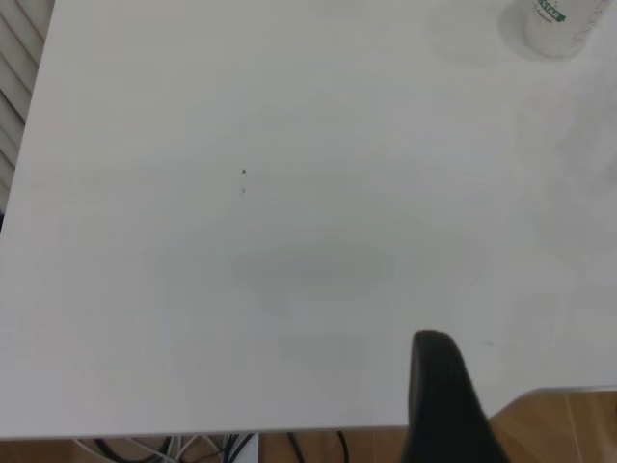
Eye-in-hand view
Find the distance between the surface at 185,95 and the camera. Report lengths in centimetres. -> 60.9 cm
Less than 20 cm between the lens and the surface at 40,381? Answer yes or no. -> No
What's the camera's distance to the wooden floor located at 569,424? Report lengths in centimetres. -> 134.5 cm
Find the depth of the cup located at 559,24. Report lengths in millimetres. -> 559 mm
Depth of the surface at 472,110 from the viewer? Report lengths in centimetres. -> 58.1 cm
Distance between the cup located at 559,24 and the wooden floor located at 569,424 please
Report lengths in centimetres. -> 105.9 cm
